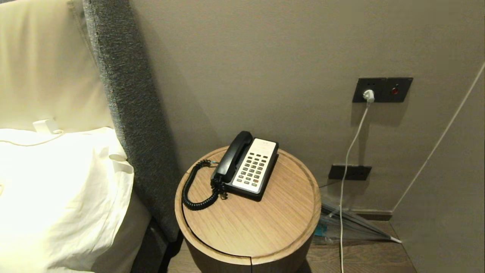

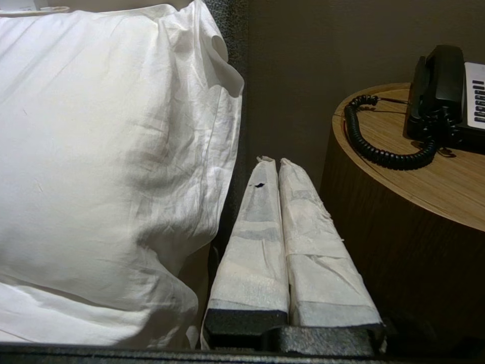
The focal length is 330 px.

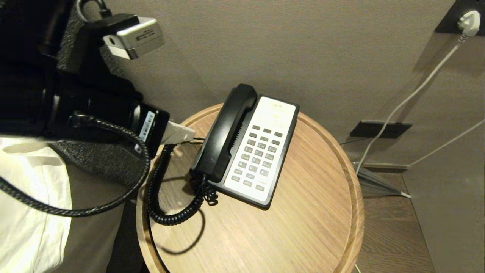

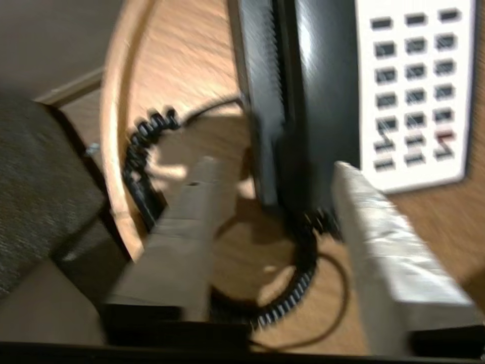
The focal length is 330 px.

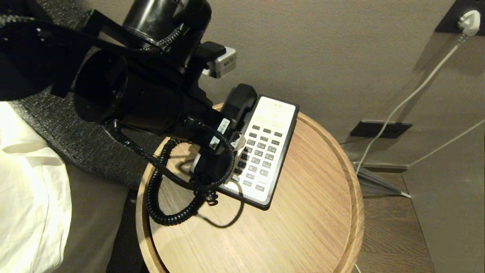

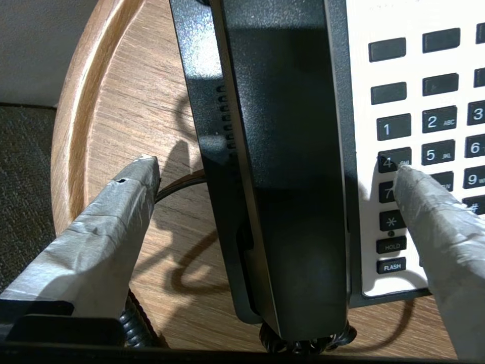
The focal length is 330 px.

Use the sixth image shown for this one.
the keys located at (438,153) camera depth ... 141 mm
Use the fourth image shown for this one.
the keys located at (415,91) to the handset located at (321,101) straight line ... 62 mm
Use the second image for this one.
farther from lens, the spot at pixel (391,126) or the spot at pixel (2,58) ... the spot at pixel (391,126)
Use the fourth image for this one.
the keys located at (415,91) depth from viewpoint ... 199 mm
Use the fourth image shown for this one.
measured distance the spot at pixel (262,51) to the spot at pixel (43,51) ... 437 mm
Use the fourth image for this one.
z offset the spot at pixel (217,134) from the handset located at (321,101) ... 57 mm
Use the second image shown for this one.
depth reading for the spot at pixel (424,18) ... 617 mm
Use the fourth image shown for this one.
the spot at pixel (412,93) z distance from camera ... 199 mm
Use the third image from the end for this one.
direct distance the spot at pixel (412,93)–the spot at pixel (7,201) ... 449 mm
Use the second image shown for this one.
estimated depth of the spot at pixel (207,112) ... 412 mm
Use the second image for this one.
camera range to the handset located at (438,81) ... 430 mm
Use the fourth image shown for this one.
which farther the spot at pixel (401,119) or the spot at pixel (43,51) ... the spot at pixel (43,51)
